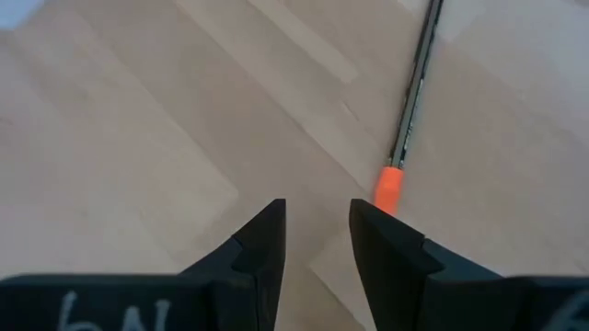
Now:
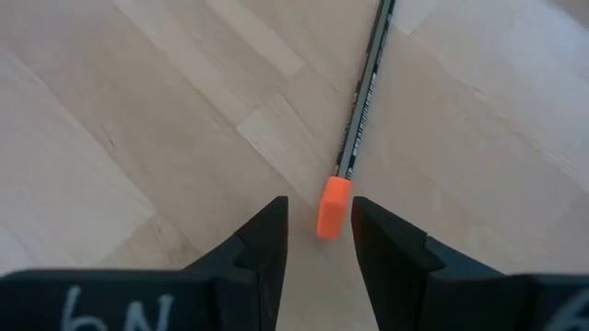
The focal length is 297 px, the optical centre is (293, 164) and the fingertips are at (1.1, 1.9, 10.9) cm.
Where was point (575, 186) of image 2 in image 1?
out of view
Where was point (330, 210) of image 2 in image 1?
[385, 196]
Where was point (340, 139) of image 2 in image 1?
[393, 136]
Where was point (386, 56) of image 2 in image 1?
[433, 62]
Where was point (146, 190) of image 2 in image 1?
[230, 178]
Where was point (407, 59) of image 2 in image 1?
[451, 65]
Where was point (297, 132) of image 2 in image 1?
[355, 131]
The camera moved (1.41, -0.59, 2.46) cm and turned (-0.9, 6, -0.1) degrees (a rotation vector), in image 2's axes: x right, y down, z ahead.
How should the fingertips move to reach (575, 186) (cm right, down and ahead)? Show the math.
Same point in image 1: out of view, so can't triangulate
Estimated depth: about 13.4 cm
Right of the camera: about 12.9 cm
Down from the camera: about 1.0 cm
From the fingertips = (right, down, depth) - fingertips = (12.9, 1.0, 13.4) - (1.1, 1.9, 10.9) = (11.8, -0.9, 2.5) cm
Between the fingers? no
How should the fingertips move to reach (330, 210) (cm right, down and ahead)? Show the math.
Same point in image 1: (385, 196)
Lens distortion: small
Without the rotation = (385, 196) rotated by (0.9, -6, 0.1) degrees = (352, 191)
Parallax in x = 352 - 330 = 22 px
Pixels from centre = 352 - 293 = 59 px
Depth = (focal length * move right - pixels from centre * move ahead) / parallax = (297 * 1.41 - 59 * 2.46) / 22 = (418.77 - 145.14) / 22 = 273.63 / 22 = 12.4 cm
Right of the camera = (x - centre x) * depth / focal length = (330 - 293) * 12.4 / 297 = 1.5 cm
Down from the camera = (y - centre y) * depth / focal length = (210 - 164) * 12.4 / 297 = 1.9 cm
From the fingertips = (right, down, depth) - fingertips = (1.5, 1.9, 12.4) - (1.1, 1.9, 10.9) = (0.4, 0.0, 1.5) cm
Between the fingers? maybe
